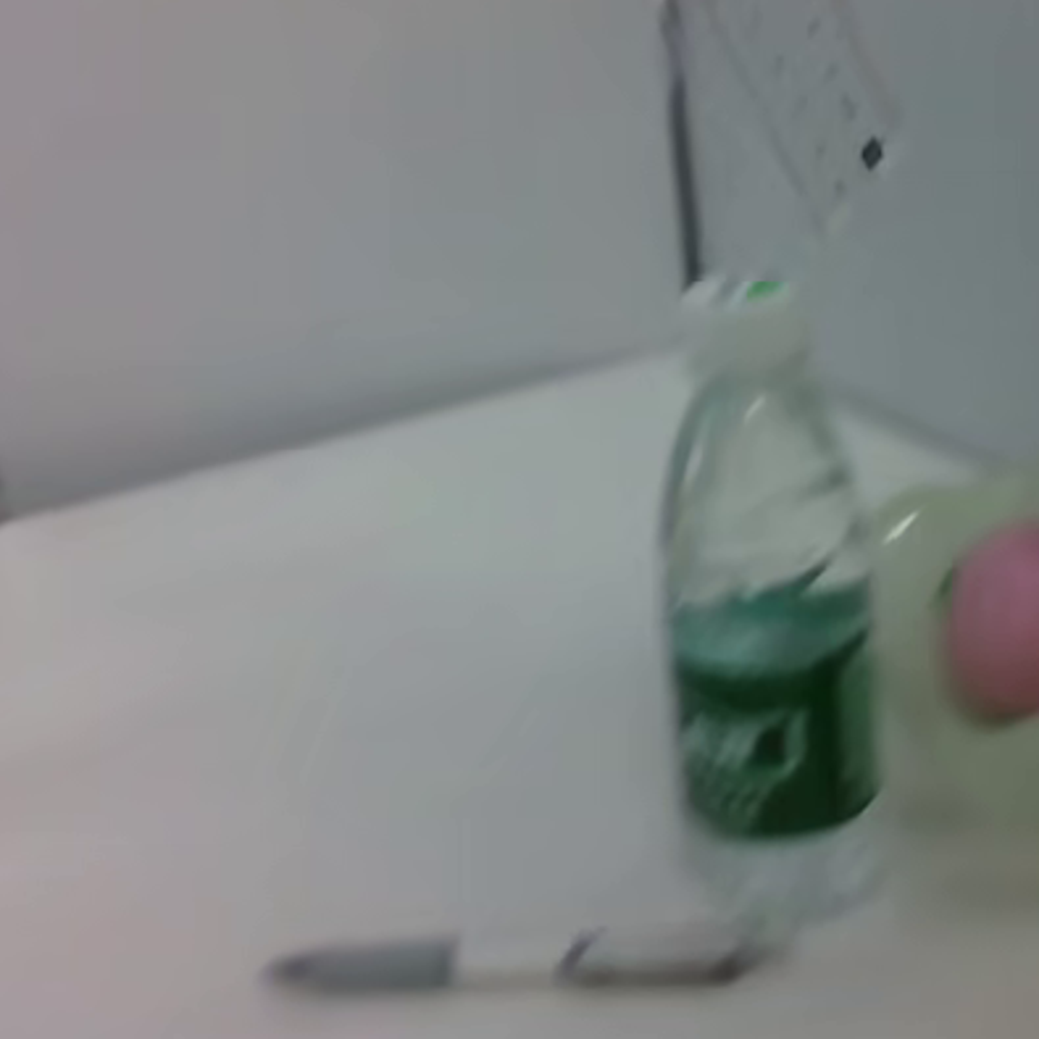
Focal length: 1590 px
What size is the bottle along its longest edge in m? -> 0.188 m
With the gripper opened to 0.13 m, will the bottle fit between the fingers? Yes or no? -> yes
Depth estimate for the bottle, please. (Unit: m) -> 0.432 m
